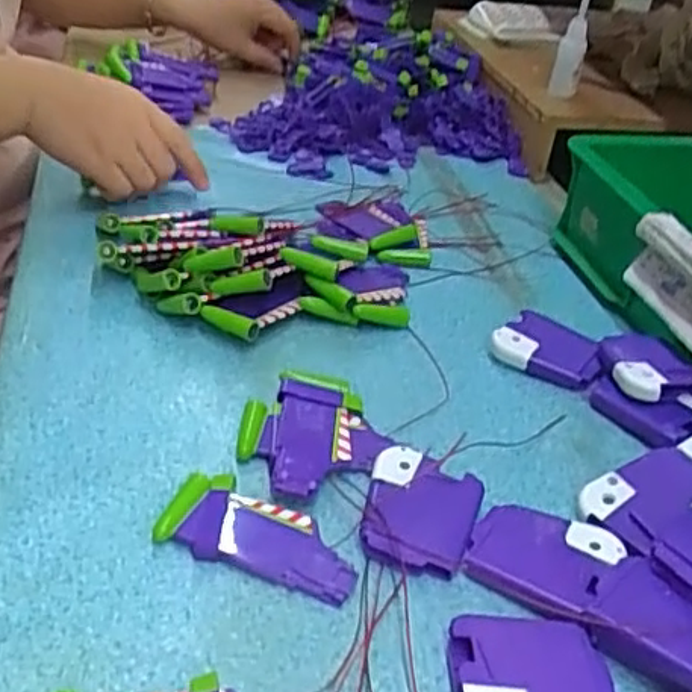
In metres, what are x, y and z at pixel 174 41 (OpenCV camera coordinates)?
(-0.187, -0.333, 0.921)

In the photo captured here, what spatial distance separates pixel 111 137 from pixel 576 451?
1.219ft

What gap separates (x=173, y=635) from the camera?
331 mm

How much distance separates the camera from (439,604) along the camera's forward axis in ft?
1.168

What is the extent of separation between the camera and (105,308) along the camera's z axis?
0.516 m

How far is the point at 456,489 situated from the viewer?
0.397 meters

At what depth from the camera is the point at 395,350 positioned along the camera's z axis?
50.5 cm

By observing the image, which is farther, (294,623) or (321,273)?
(321,273)

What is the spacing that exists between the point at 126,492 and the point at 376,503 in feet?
0.382

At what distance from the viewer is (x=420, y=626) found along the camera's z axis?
0.347 metres

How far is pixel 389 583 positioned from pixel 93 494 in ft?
0.467

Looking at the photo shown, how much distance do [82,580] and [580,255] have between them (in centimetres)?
40.5

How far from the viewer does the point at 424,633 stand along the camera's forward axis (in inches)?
13.52

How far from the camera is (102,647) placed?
32.3cm

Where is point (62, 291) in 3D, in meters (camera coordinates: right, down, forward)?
(-0.176, -0.034, 0.523)

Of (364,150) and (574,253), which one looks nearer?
(574,253)

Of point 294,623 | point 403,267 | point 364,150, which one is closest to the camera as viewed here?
point 294,623

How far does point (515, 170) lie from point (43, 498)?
0.494 metres

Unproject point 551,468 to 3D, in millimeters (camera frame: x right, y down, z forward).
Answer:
(105, 63, 431)

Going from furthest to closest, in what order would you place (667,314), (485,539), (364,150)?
(364,150), (667,314), (485,539)

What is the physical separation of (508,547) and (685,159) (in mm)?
364

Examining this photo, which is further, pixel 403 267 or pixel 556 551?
pixel 403 267

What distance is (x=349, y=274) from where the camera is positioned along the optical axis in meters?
0.536
